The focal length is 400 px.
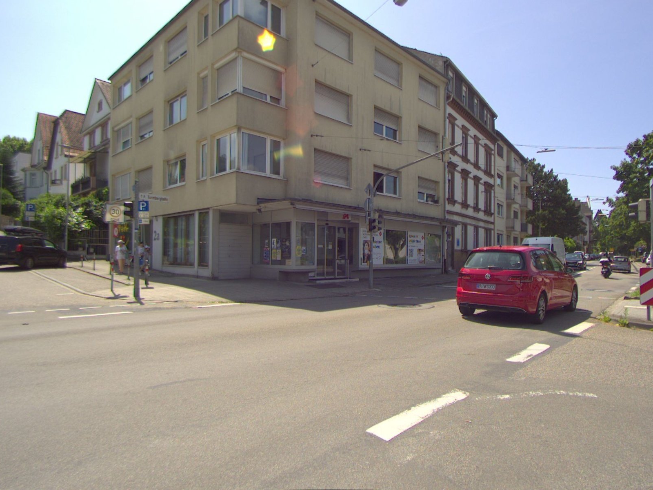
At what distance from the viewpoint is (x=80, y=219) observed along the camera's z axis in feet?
90.2

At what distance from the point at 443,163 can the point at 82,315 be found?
75.1ft

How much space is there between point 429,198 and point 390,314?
1829 cm

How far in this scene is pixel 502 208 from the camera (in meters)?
40.2

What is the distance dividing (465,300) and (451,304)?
0.42m

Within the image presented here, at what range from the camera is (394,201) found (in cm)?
2231

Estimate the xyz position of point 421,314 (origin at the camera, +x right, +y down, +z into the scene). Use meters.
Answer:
(2.08, 1.46, 8.75)

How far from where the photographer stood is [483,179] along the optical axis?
3390 centimetres

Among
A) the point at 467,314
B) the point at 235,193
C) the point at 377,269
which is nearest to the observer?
the point at 467,314

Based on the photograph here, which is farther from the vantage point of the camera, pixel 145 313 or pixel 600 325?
pixel 145 313

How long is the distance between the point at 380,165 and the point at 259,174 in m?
7.78

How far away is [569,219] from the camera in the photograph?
5516cm

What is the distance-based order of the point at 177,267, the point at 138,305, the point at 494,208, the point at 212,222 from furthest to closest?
the point at 494,208
the point at 177,267
the point at 212,222
the point at 138,305

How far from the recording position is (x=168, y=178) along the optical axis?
2098 cm

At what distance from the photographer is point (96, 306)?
33.0 ft

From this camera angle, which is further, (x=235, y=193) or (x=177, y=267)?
(x=177, y=267)

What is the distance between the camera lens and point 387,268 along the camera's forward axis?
22091mm

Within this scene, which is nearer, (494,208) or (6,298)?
(6,298)

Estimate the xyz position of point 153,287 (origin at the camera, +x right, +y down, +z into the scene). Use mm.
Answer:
(-6011, 1428, 14140)

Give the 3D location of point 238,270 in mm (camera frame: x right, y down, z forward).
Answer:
(-3997, 1107, 18396)

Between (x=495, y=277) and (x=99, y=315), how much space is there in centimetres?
810

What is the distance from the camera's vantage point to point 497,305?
7526 millimetres

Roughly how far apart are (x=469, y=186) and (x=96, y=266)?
2613 centimetres
